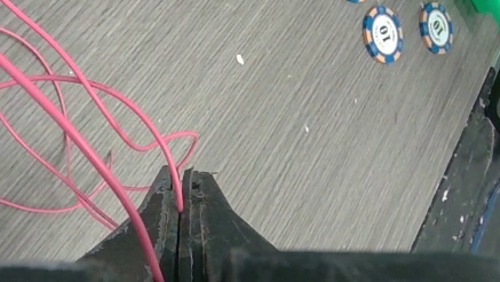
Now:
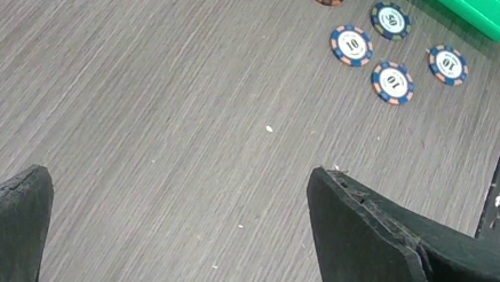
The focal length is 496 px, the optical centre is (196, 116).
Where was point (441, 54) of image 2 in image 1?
[433, 13]
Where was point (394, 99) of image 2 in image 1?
[381, 55]
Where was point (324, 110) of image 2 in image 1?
[307, 50]
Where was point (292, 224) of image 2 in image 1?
[243, 196]
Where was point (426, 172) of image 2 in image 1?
[391, 152]
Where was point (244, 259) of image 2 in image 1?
hidden
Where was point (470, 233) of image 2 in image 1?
[416, 228]
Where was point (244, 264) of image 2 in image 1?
hidden
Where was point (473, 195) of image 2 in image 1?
[426, 186]
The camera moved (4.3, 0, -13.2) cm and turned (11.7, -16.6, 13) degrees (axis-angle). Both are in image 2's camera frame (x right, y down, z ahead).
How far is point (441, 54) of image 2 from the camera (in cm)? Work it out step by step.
In image 1: (433, 13)
Lens distortion: small
Corrected for the turn = (433, 13) rotated by (-11.7, 16.6, -13) degrees = (604, 29)
Shift in x = 604 - 441 = 163 px
Pixels from centre = 604 - 196 = 408 px
Depth = (focal length * move right - pixels from centre * move ahead) / shift = (496 * 4.3 - 408 * (-13.2)) / 163 = (2132.8 - (-5385.6)) / 163 = 7518.4 / 163 = 46.1 cm
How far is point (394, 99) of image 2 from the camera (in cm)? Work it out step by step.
In image 1: (381, 55)
Lens distortion: small
Corrected for the turn = (381, 55) rotated by (-11.7, 16.6, -13) degrees = (554, 91)
Shift in x = 554 - 394 = 160 px
Pixels from centre = 554 - 196 = 358 px
Depth = (focal length * move right - pixels from centre * move ahead) / shift = (496 * 4.3 - 358 * (-13.2)) / 160 = (2132.8 - (-4725.6)) / 160 = 6858.4 / 160 = 42.9 cm
